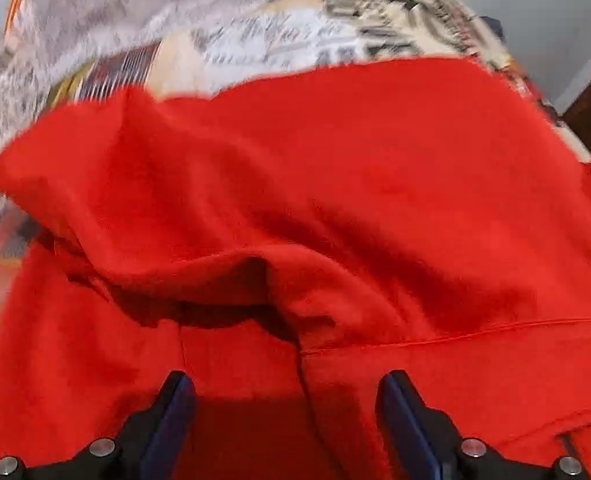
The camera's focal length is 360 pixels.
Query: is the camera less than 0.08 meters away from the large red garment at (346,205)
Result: no
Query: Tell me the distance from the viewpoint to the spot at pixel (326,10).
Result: approximately 34.3 centimeters
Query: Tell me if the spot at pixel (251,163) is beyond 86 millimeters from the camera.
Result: yes
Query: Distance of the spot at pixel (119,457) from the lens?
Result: approximately 6.1 centimeters
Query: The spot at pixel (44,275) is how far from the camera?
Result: approximately 14.4 centimeters
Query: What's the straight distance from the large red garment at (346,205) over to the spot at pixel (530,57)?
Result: approximately 200.0 centimeters
